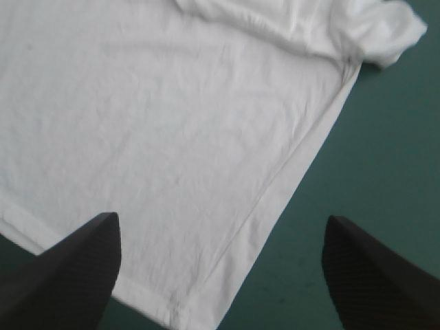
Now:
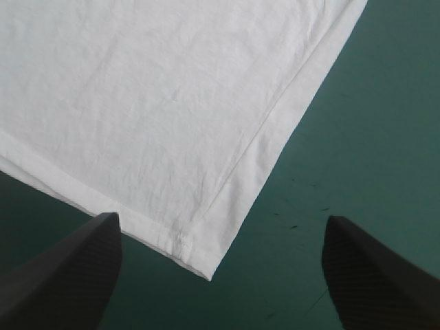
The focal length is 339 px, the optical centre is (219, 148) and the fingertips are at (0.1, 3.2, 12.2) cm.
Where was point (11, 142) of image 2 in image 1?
[29, 219]
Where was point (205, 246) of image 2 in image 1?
[200, 318]
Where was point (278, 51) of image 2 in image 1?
[267, 146]
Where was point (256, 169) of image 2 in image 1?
[248, 247]
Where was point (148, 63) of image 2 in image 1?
[155, 153]
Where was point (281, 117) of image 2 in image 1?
[270, 202]
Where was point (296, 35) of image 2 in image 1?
[282, 134]
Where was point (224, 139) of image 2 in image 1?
[220, 220]
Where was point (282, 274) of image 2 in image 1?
out of view
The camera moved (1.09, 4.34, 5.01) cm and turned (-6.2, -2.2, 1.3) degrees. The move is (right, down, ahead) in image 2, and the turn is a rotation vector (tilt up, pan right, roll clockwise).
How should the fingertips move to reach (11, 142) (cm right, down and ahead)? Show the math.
Match in image 1: (29, 219)
Lens distortion: small
With the camera's turn undone = (29, 219) rotated by (6.2, 2.2, -1.3) degrees = (50, 184)
Shift in y = 184 - 142 = 42 px
Pixels from centre = 184 - 148 = 36 px
Depth = (focal length * move down - pixels from centre * move ahead) / shift = (339 * 4.34 - 36 * 5.01) / 42 = (1471.26 - 180.36) / 42 = 1290.9 / 42 = 30.7 cm
Right of the camera ~ -18.6 cm
Down from the camera ~ -0.6 cm
Offset = (right, down, depth) - fingertips = (-18.6, -0.6, 30.7) - (0.1, 3.2, 12.2) = (-18.7, -3.8, 18.5) cm
Between the fingers? no
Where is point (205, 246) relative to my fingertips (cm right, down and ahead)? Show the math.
Match in image 1: (200, 318)
Lens distortion: small
With the camera's turn undone = (200, 318) rotated by (6.2, 2.2, -1.3) degrees = (217, 274)
Shift in y = 274 - 246 = 28 px
Pixels from centre = 274 - 148 = 126 px
Depth = (focal length * move down - pixels from centre * move ahead) / shift = (339 * 4.34 - 126 * 5.01) / 28 = (1471.26 - 631.26) / 28 = 840 / 28 = 30.0 cm
Right of the camera = (x - centre x) * depth / focal length = (205 - 219) * 30.0 / 339 = -1.2 cm
Down from the camera = (y - centre y) * depth / focal length = (246 - 148) * 30.0 / 339 = 8.7 cm
Offset = (right, down, depth) - fingertips = (-1.2, 8.7, 30.0) - (0.1, 3.2, 12.2) = (-1.3, 5.5, 17.8) cm
Between the fingers? no
